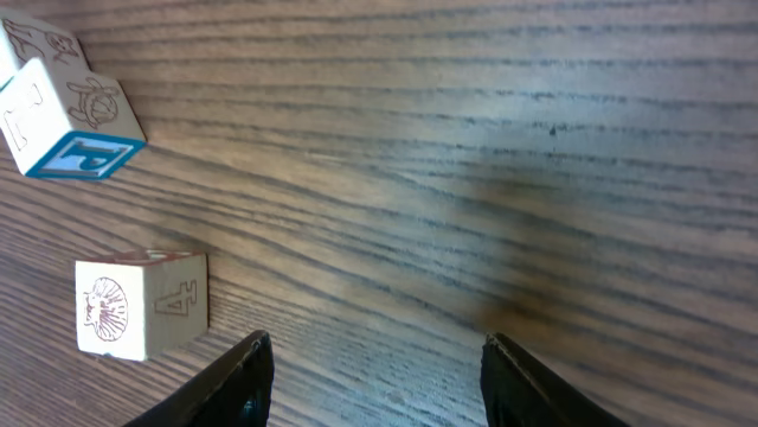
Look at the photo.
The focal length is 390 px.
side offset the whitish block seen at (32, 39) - 129 millimetres to the left
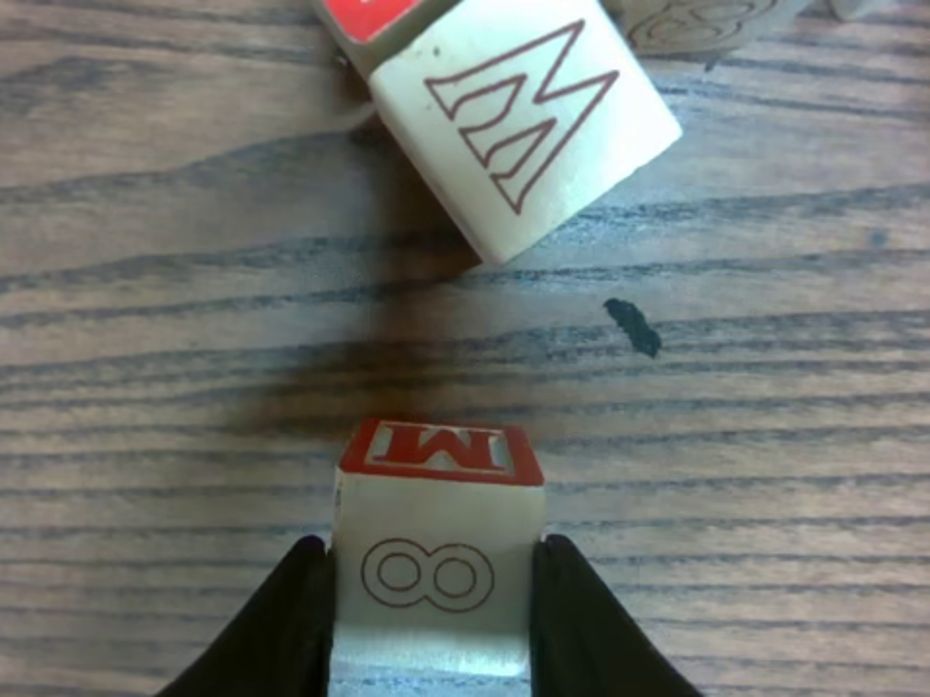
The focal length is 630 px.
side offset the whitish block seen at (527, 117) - 14 millimetres to the right
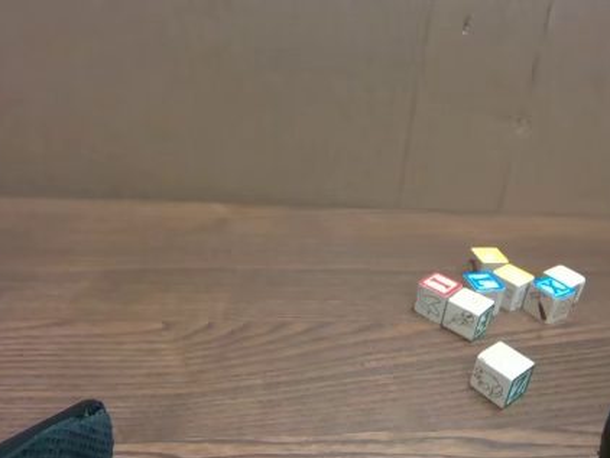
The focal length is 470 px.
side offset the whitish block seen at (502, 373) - 108 millimetres to the right
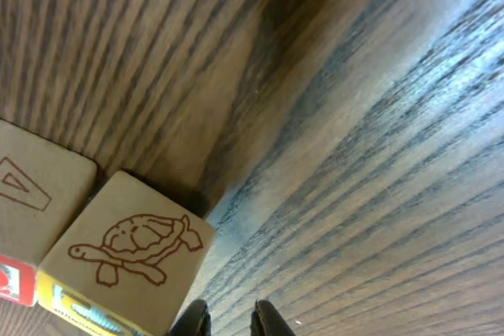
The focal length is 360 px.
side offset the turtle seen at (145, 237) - 19 millimetres to the left
